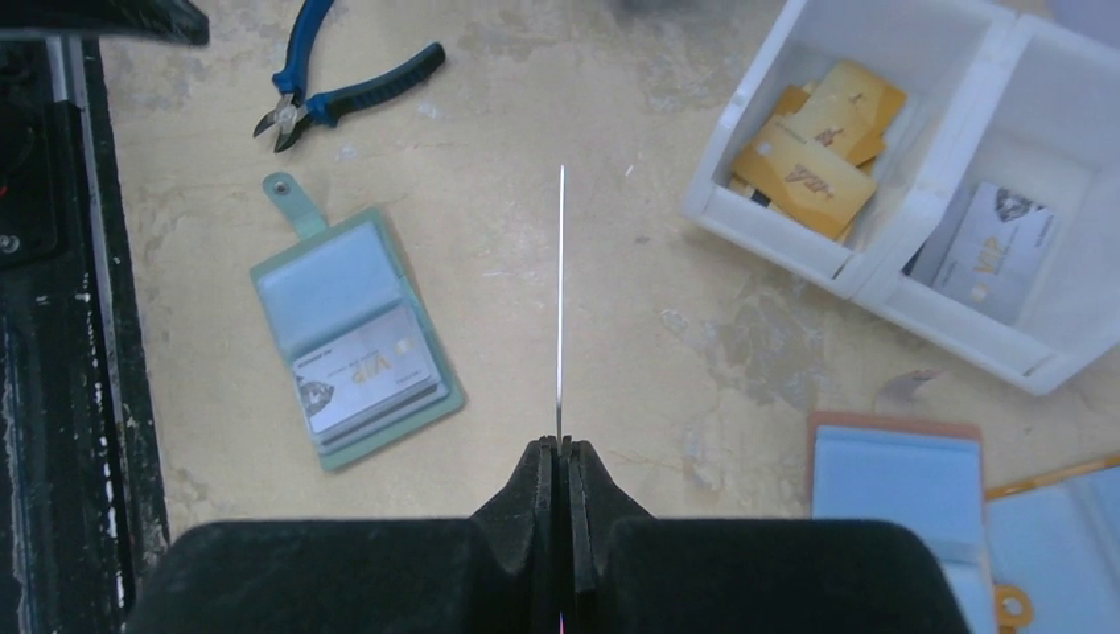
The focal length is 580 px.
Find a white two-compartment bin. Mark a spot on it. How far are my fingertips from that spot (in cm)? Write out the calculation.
Where the fingertips would meet: pixel (560, 465), depth ≈ 14.6 cm
White two-compartment bin: pixel (927, 42), depth ≈ 36.0 cm
Ahead = object depth - fingertip depth = 36.0 - 14.6 = 21.4 cm
Right of the fingertips ≈ 23.0 cm
Down from the fingertips ≈ -21.4 cm
Straight-line distance = √(ahead² + right² + down²) = √(21.4² + 23.0² + (-21.4)²) = 38.0 cm
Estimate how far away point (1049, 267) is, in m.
0.370
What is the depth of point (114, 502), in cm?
39.4
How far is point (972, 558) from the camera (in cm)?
33.2
